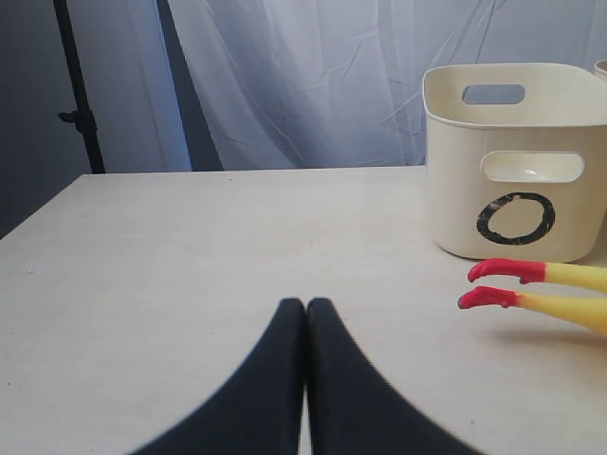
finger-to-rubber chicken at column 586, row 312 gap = 31.3 centimetres
